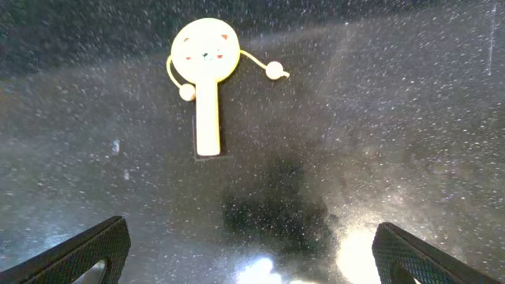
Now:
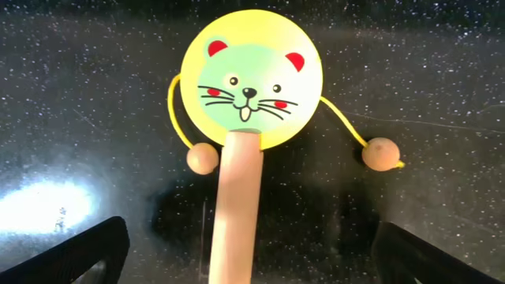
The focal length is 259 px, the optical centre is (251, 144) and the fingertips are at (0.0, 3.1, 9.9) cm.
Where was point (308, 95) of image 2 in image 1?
[232, 49]
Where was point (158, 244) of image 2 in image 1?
[170, 148]
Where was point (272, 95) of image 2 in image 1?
[215, 53]
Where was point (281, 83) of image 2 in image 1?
[218, 47]
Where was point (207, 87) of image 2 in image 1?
[185, 57]
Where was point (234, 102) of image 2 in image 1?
[199, 60]
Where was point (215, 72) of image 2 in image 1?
[187, 50]
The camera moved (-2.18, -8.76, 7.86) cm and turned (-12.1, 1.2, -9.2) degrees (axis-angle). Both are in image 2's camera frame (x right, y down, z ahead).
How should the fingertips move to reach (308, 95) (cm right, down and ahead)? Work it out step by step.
Same point in image 1: (232, 49)
Lens distortion: small
With the camera's turn undone = (232, 49) rotated by (12.1, -1.2, 9.2) degrees = (246, -22)
Shift in y = -22 - 95 = -117 px
Pixels from centre = -22 - 144 = -166 px
Depth = (focal length × move down - pixels from centre × move ahead) / shift = (259 × (-8.76) - (-166) × 7.86) / (-117) = (-2268.84 - (-1304.76)) / (-117) = -964.08 / (-117) = 8.2 cm
Right of the camera = (x - centre x) × depth / focal length = (308 - 251) × 8.2 / 259 = 1.8 cm
Down from the camera = (y - centre y) × depth / focal length = (95 - 144) × 8.2 / 259 = -1.6 cm
Offset = (right, down, depth) - fingertips = (1.8, -1.6, 8.2) - (0.0, 3.1, 9.9) = (1.8, -4.7, -1.7) cm
Would closing now pinch that exact spot? no
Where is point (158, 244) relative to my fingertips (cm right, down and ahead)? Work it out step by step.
Same point in image 1: (170, 148)
Lens distortion: small
With the camera's turn undone = (170, 148) rotated by (12.1, -1.2, 9.2) degrees = (167, 79)
Shift in y = 79 - 244 = -165 px
Pixels from centre = 79 - 144 = -65 px
Depth = (focal length × move down - pixels from centre × move ahead) / shift = (259 × (-8.76) - (-65) × 7.86) / (-165) = (-2268.84 - (-510.9)) / (-165) = -1757.94 / (-165) = 10.7 cm
Right of the camera = (x - centre x) × depth / focal length = (158 - 251) × 10.7 / 259 = -3.8 cm
Down from the camera = (y - centre y) × depth / focal length = (244 - 144) × 10.7 / 259 = 4.1 cm
Offset = (right, down, depth) - fingertips = (-3.8, 4.1, 10.7) - (0.0, 3.1, 9.9) = (-3.8, 1.0, 0.8) cm
Would closing now pinch that exact spot? maybe
